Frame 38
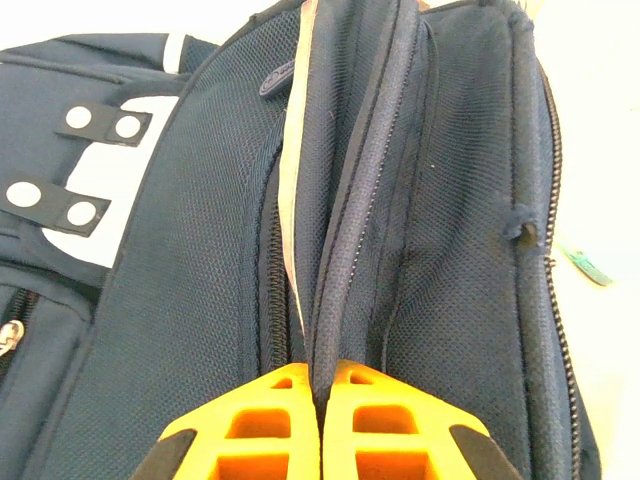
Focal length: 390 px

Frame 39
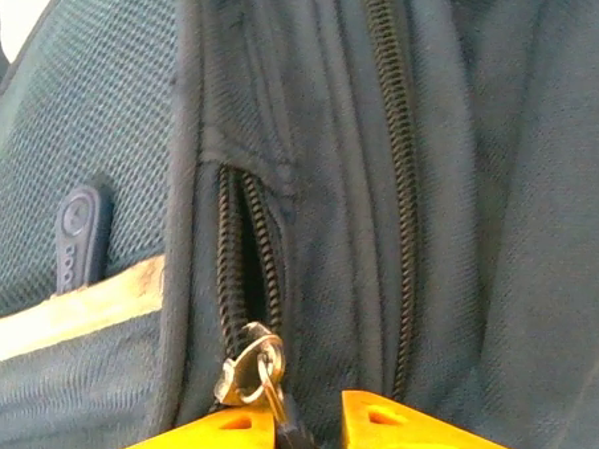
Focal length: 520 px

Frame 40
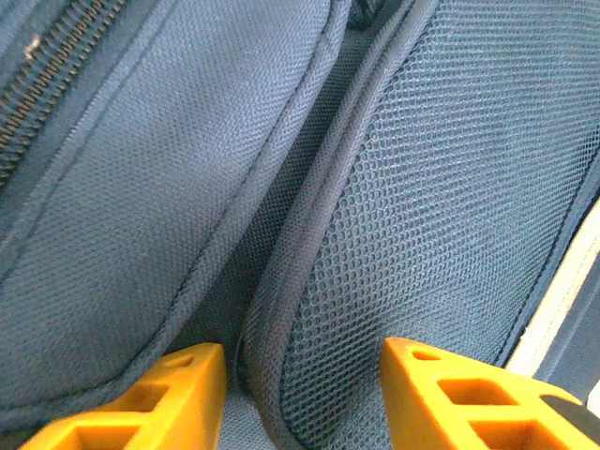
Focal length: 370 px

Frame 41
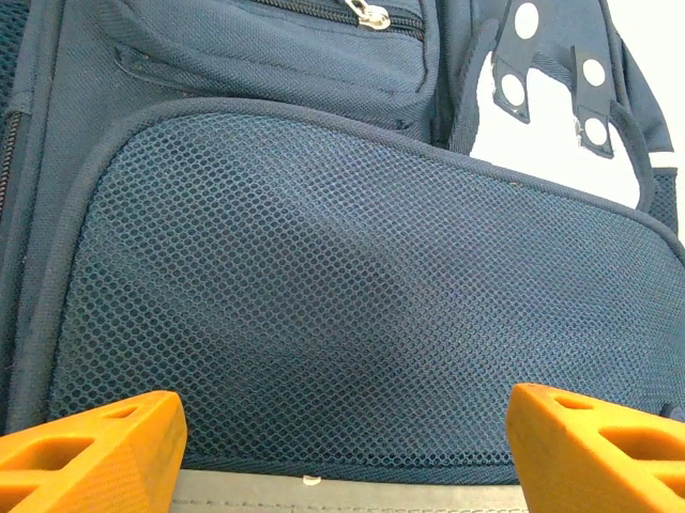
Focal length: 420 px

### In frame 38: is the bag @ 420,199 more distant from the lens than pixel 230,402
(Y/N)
Y

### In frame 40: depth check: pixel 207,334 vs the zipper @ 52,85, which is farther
pixel 207,334

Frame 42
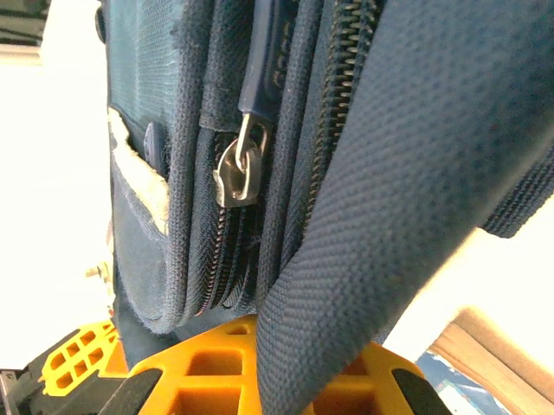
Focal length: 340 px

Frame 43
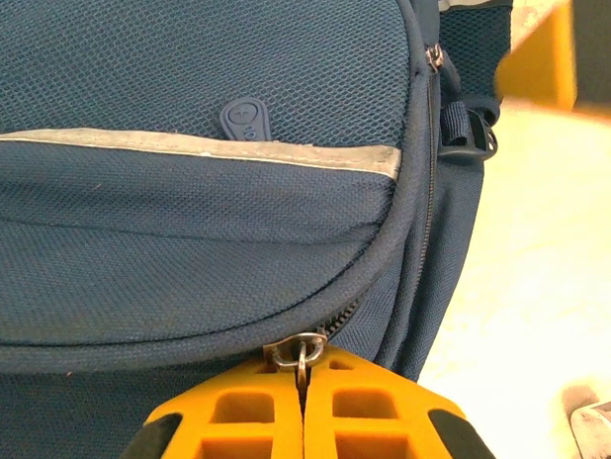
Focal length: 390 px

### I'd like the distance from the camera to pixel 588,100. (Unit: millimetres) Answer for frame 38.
about 470 millimeters

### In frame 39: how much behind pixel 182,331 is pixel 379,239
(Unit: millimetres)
about 25 millimeters

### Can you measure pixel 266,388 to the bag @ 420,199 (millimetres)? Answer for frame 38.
about 68 millimeters

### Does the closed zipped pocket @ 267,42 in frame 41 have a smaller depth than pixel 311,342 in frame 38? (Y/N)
N

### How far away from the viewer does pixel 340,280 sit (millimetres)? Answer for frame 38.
about 79 millimeters

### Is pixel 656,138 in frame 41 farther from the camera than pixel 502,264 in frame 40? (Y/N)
Y

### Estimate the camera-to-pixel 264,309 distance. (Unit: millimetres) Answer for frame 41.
about 117 millimeters

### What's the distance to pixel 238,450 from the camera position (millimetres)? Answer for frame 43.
about 60 millimeters

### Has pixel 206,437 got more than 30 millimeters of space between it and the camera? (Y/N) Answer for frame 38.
Y

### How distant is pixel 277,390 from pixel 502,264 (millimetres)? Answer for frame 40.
about 88 millimeters

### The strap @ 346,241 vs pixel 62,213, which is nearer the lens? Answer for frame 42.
the strap @ 346,241

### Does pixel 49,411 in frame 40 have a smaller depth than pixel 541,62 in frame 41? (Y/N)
Y

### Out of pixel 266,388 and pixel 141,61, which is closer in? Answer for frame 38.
pixel 266,388

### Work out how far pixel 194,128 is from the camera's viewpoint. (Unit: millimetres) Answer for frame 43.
about 92 millimeters

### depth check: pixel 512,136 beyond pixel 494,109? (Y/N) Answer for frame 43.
Y

